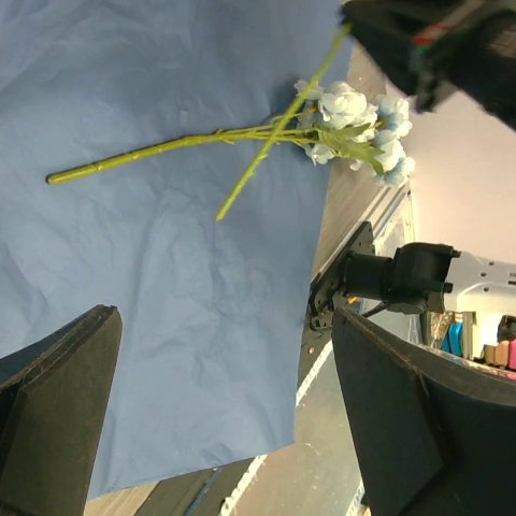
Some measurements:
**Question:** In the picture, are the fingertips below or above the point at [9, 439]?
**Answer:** In the picture, the fingertips are above the point at [9, 439].

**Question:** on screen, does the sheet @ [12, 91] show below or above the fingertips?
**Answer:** The sheet @ [12, 91] appears above the fingertips in the photo.

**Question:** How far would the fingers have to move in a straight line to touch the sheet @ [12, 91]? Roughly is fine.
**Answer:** I'd put it at 20 cm.

